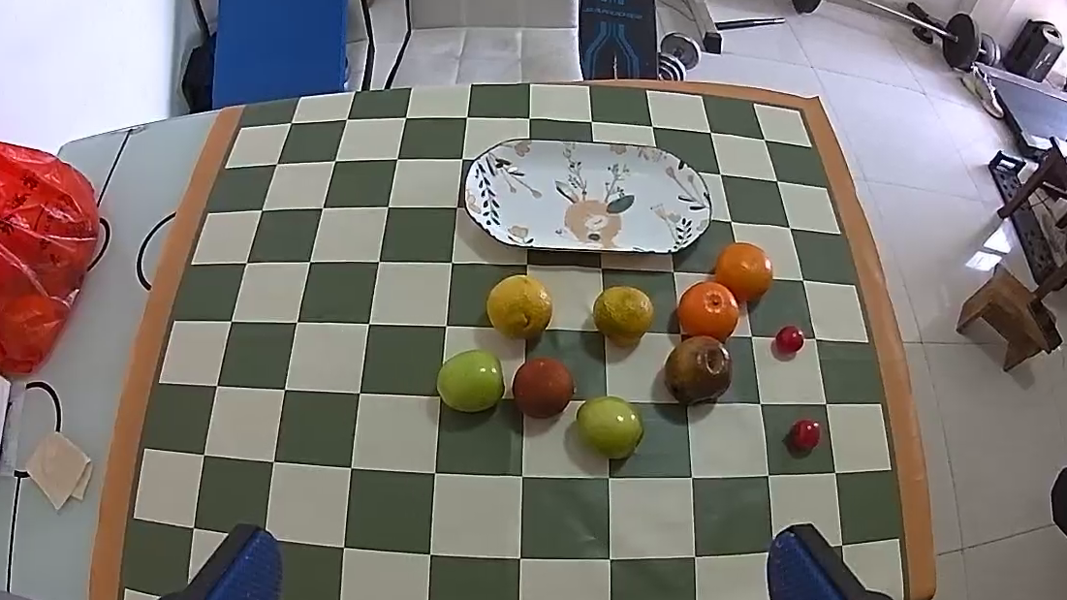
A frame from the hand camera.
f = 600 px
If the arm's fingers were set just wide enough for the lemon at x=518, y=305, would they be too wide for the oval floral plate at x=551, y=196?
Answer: No.
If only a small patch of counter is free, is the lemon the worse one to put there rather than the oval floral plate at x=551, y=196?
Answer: No.
